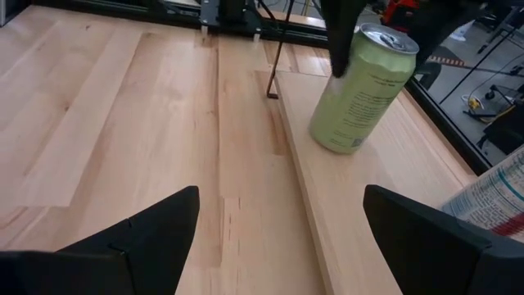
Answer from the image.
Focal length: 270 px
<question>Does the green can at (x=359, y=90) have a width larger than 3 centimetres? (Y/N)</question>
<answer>Y.</answer>
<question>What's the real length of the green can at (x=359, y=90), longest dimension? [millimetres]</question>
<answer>End to end, the green can at (x=359, y=90) spans about 128 millimetres.</answer>
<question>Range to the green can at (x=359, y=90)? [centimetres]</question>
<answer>The green can at (x=359, y=90) appears at a camera distance of 23.9 centimetres.</answer>
